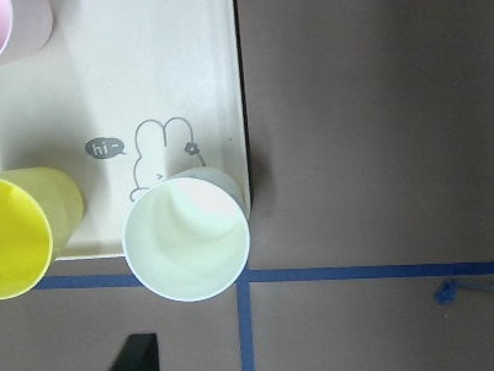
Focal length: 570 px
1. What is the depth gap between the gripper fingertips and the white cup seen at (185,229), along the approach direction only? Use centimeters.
around 26 centimeters
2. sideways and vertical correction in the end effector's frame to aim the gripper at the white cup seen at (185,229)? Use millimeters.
96 millimeters to the left, 41 millimeters down
